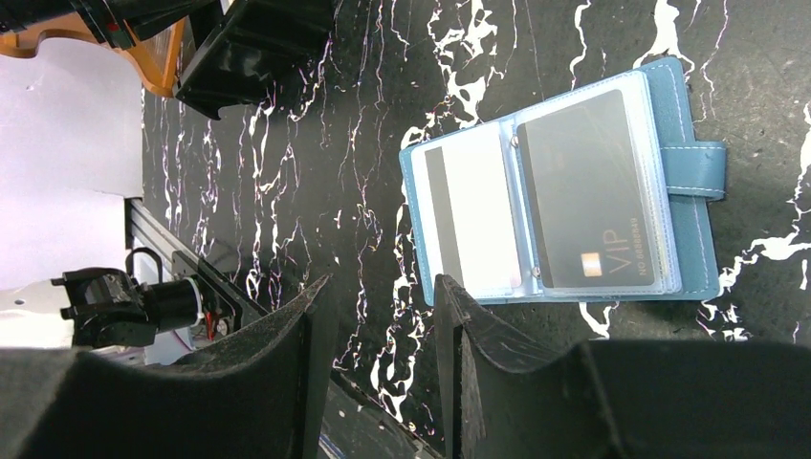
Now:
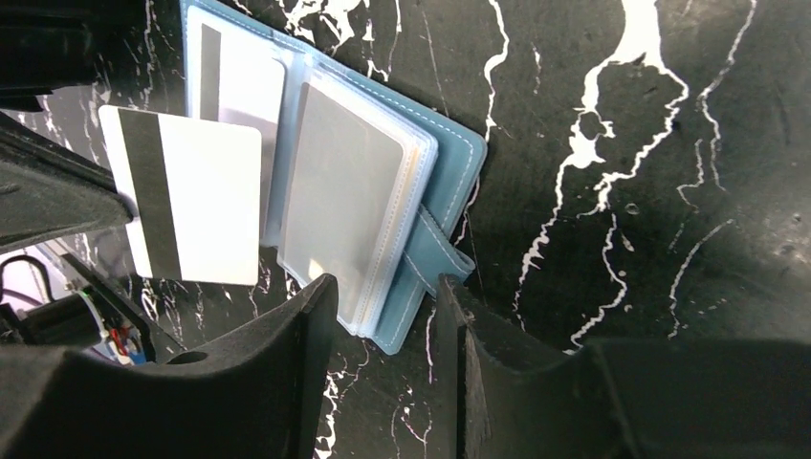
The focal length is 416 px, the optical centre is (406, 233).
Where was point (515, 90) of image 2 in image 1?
[589, 76]
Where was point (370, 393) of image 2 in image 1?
hidden
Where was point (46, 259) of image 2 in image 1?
[160, 253]
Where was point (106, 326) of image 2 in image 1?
[203, 309]
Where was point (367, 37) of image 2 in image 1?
[492, 53]
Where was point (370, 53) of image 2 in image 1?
[493, 62]
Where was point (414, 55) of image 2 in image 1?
[523, 62]
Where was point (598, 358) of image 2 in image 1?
on the gripper
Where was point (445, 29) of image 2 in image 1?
[546, 44]
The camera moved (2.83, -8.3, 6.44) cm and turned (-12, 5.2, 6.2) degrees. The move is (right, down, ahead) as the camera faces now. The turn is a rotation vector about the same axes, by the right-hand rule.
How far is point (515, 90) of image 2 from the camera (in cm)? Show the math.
In image 1: (589, 76)
Lens distortion: small
Corrected for the turn = (589, 76) rotated by (12, -5.2, -6.2) degrees = (539, -45)
Parallax in y = -45 - 90 = -135 px
Pixels from centre = -45 - 233 = -278 px
Depth = (focal length × move down - pixels from centre × move ahead) / parallax = (416 × (-8.3) - (-278) × 6.44) / (-135) = (-3452.8 - (-1790.32)) / (-135) = -1662.48 / (-135) = 12.3 cm
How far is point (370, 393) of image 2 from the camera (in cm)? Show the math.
In image 1: hidden, so can't triangulate
Depth ≈ 21.4 cm
